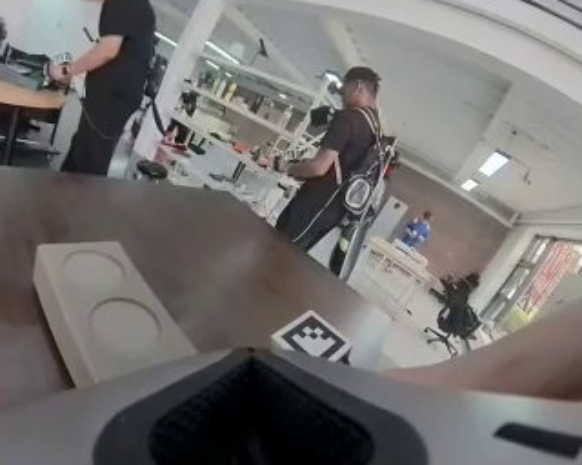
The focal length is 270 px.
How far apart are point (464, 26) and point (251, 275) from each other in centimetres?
235.0

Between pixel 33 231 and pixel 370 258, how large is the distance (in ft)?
17.216

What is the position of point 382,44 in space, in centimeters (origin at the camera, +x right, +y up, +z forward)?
(117.2, 222.3, 286.8)

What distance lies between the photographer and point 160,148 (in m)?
3.176

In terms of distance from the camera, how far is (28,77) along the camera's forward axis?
963 mm

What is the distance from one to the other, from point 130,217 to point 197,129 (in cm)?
252.6

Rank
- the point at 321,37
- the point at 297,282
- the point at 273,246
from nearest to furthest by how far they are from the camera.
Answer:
the point at 297,282, the point at 273,246, the point at 321,37

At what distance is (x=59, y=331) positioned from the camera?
8.99 inches

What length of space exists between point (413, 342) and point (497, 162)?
2.574 metres

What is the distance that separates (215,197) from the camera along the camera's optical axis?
1005 mm

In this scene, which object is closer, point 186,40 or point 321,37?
point 186,40

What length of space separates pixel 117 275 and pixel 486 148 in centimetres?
436.2

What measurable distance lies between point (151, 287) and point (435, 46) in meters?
2.557

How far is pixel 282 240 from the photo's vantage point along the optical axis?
996 millimetres

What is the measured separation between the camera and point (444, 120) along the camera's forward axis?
3890 millimetres

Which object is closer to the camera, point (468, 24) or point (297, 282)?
point (297, 282)

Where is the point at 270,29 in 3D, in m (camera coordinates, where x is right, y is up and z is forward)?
(-0.252, 3.381, 3.907)

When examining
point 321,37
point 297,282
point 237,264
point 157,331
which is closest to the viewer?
point 157,331

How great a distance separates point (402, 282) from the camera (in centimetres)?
498.4

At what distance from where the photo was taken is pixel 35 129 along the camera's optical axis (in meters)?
1.851

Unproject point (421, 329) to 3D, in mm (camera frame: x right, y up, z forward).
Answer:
(2036, -1512, 4102)

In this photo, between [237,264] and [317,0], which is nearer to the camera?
[237,264]

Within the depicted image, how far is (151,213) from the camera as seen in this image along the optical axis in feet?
2.068
